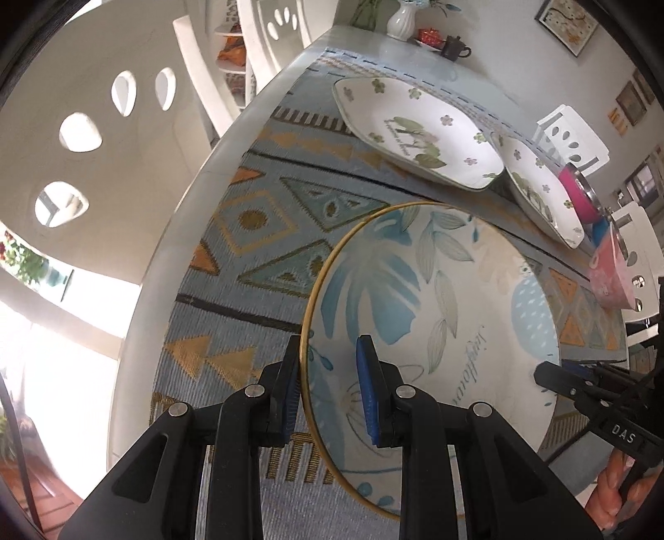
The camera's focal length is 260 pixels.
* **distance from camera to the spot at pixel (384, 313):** 14 centimetres
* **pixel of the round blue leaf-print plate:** (436, 299)
